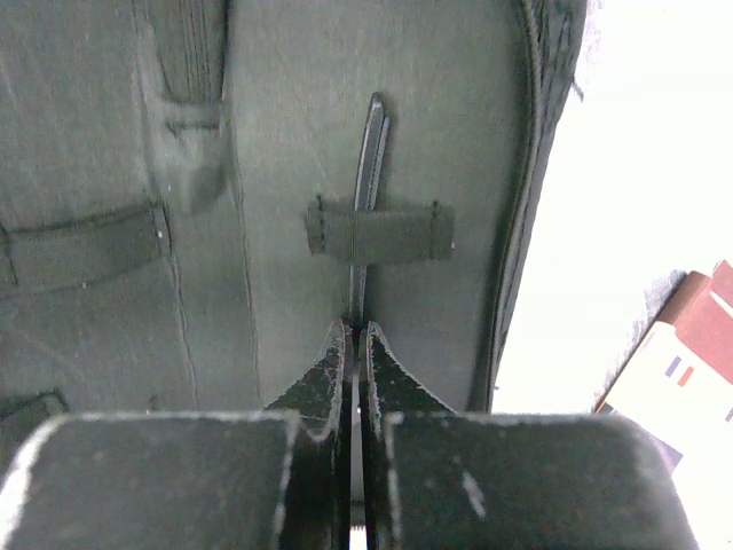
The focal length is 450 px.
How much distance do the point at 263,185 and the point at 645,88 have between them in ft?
0.613

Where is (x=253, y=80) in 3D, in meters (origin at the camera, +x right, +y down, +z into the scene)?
(-0.031, -0.055, 0.125)

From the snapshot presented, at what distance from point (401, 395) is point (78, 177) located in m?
0.104

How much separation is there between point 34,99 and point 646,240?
25.7 centimetres

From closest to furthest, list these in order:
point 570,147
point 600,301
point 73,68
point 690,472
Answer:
1. point 73,68
2. point 570,147
3. point 600,301
4. point 690,472

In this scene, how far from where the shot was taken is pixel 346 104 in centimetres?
12.7

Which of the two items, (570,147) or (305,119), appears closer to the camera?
(305,119)

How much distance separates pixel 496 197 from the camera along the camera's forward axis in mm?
142

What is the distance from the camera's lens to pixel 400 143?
5.18 inches

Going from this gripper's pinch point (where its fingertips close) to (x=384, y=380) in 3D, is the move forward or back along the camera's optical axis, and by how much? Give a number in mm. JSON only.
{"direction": "back", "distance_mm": 51}

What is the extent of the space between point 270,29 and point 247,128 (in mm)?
27

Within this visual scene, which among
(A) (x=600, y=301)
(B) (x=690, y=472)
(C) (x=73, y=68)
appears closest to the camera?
(C) (x=73, y=68)

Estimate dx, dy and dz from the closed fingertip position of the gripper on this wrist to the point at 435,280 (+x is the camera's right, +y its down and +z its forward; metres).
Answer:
(0.026, -0.019, 0.000)

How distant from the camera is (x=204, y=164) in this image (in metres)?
0.131

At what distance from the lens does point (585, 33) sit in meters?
0.192

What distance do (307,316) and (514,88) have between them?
0.095 metres

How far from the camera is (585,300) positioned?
0.732 ft

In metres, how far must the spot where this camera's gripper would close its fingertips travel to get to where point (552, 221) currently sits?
0.116

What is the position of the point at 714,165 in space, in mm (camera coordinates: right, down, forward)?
(182, -58, 231)

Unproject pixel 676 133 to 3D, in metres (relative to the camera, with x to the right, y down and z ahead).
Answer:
(0.154, -0.070, 0.219)

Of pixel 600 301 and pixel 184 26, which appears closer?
pixel 184 26

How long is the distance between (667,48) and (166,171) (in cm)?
22.6

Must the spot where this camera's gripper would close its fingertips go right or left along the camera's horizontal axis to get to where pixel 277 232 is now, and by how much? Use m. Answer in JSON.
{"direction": "left", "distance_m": 0.025}

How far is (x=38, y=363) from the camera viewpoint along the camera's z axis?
0.132m

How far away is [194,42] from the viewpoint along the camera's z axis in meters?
0.117

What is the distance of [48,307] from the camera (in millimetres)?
128

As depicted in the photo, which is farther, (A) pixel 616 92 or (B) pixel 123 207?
(A) pixel 616 92
